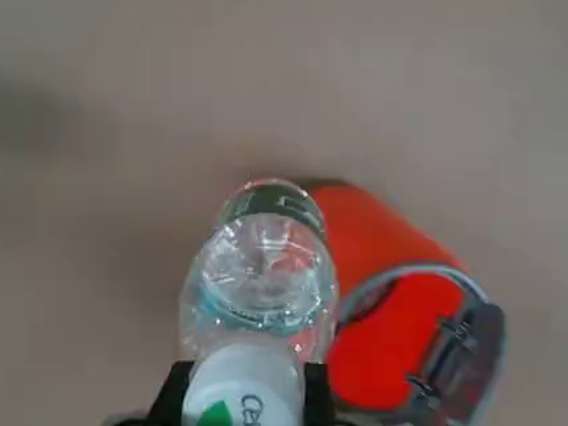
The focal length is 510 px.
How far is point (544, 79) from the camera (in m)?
0.61
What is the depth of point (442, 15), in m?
0.55
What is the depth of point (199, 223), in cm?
56.6
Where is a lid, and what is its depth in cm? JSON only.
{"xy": [243, 404], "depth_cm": 12.3}
